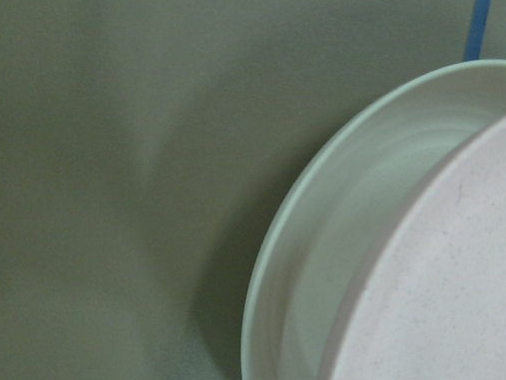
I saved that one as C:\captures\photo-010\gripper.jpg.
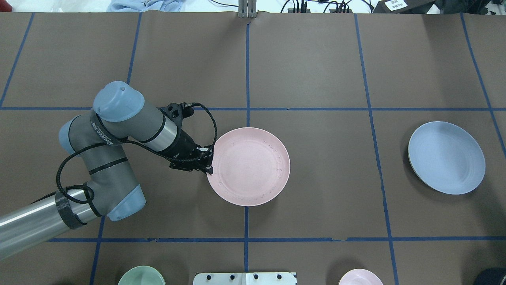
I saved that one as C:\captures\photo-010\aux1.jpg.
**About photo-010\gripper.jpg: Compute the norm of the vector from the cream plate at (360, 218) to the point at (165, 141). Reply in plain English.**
roughly 89 mm

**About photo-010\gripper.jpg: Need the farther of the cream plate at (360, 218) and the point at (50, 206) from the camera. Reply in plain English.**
That would be the cream plate at (360, 218).

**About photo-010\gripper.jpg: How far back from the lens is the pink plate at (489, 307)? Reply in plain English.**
Around 177 mm.

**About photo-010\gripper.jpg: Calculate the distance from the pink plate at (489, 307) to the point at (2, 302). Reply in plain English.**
About 182 mm apart.

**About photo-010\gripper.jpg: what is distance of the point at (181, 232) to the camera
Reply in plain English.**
Depth: 189 mm.

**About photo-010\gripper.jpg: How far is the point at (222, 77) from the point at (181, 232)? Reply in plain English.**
About 63 mm, straight-line.

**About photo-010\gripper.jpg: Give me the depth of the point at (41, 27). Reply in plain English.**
It's 157 mm away.

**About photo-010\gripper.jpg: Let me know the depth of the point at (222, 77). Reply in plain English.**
Depth: 181 mm.

